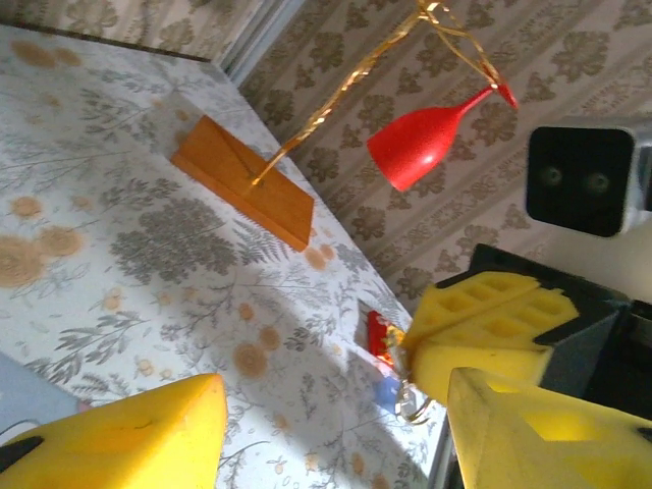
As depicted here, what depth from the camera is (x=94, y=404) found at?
11.19 inches

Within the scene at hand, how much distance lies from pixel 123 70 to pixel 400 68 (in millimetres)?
414

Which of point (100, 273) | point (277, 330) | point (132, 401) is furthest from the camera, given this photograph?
point (277, 330)

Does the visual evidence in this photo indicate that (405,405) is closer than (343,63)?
Yes

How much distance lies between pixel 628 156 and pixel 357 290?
497mm

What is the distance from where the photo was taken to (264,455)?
354 mm

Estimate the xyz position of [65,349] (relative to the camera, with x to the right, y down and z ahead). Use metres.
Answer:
(-0.195, 0.077, 0.290)

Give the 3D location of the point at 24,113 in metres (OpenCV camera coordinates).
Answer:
(-0.294, -0.127, 0.379)

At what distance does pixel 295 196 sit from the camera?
616mm

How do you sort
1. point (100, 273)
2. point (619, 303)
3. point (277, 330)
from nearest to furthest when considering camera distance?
point (619, 303) → point (100, 273) → point (277, 330)

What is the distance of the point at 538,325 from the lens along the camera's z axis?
0.13 m

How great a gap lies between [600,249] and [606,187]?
0.108ft

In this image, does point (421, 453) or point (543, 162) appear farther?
point (421, 453)

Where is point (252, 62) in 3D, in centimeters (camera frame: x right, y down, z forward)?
(-14.8, -34.9, 75.4)

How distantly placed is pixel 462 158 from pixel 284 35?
1.285 ft

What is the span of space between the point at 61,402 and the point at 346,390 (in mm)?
327

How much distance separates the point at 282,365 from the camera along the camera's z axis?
1.408 feet

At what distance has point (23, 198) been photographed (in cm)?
33.2

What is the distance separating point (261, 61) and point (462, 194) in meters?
0.45

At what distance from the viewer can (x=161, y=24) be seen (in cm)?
58.6

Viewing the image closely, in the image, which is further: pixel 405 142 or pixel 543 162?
pixel 405 142

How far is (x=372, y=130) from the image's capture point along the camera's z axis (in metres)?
0.69

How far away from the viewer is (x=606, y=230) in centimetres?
14.9
